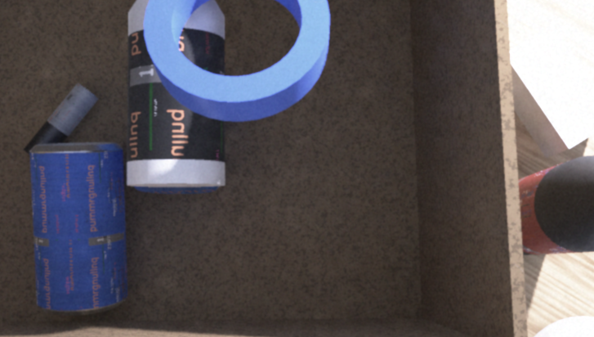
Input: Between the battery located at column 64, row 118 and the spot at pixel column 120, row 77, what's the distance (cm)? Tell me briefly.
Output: I get 6.0 centimetres.
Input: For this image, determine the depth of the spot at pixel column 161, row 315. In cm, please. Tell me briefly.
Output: Somewhere near 52.7 centimetres.
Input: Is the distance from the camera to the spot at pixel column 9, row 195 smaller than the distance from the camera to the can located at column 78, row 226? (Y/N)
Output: N
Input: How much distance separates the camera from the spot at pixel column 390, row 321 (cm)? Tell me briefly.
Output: Around 49.5 centimetres.
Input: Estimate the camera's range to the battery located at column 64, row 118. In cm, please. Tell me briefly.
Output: Estimated at 52.8 centimetres.
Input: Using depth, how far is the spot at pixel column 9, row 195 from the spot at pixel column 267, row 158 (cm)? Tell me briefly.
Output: Just about 21.6 centimetres.
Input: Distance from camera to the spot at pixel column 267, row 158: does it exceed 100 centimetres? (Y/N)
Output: N
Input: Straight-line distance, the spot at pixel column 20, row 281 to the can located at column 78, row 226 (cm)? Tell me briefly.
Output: Estimated: 11.1 centimetres.
